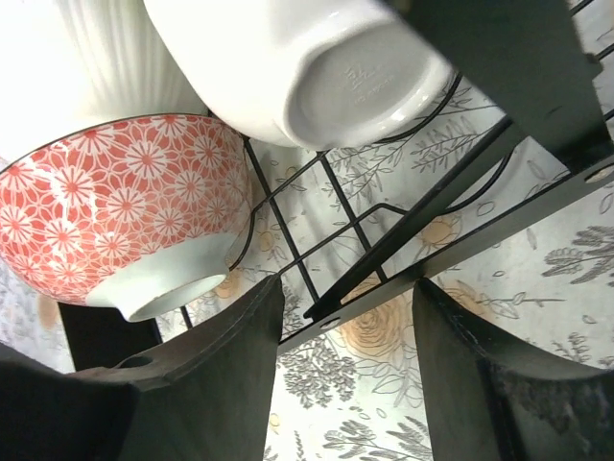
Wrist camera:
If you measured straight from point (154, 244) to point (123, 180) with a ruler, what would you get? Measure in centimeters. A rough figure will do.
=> 3 centimeters
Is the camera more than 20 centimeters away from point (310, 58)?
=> no
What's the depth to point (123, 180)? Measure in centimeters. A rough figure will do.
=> 16 centimeters
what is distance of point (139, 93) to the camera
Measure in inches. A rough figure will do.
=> 7 inches
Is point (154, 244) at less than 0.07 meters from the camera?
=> no
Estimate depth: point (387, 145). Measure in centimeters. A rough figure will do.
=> 20 centimeters
